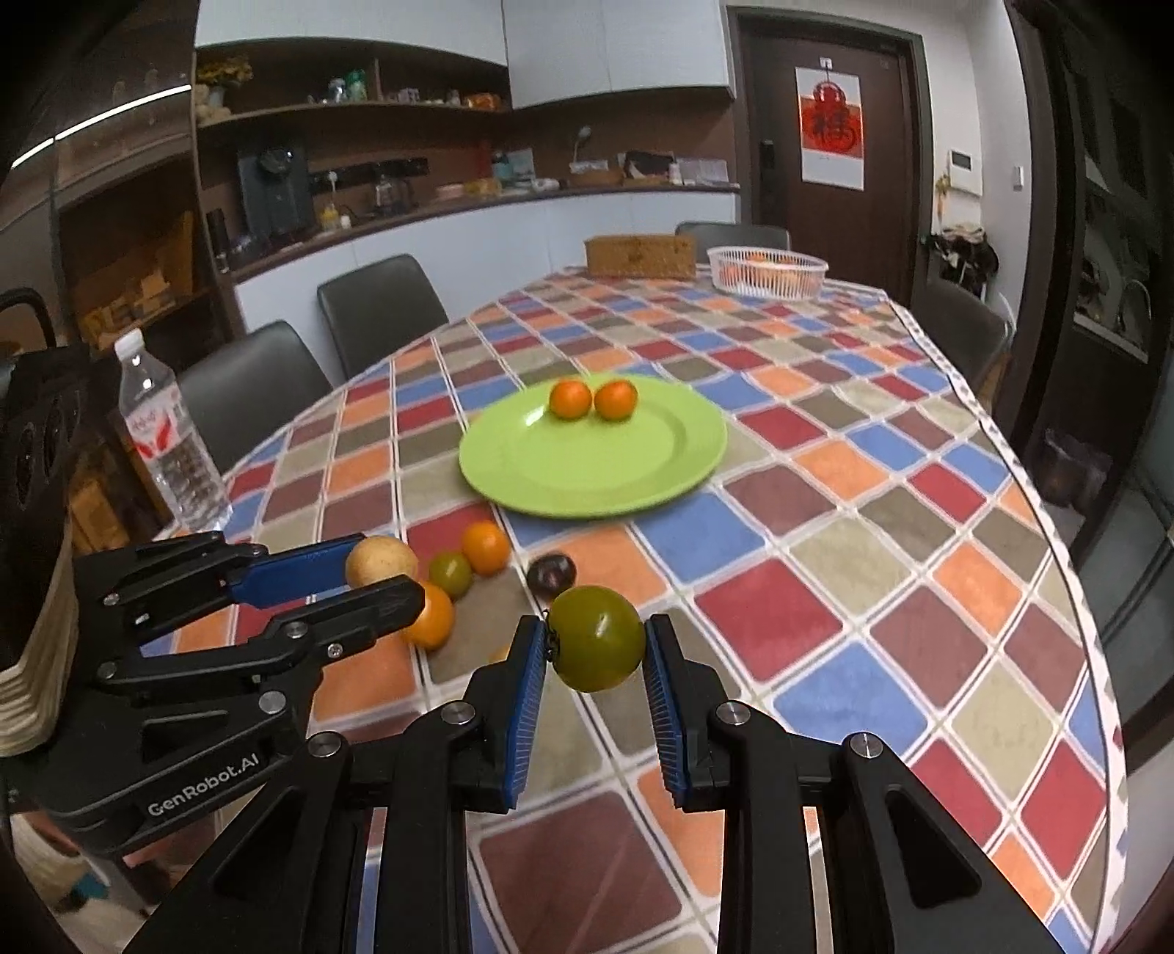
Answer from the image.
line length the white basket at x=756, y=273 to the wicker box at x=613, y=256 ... 0.345 metres.
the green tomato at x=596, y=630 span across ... 0.023 metres.
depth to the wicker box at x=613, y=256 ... 0.940 metres.
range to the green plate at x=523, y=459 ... 0.370 metres.
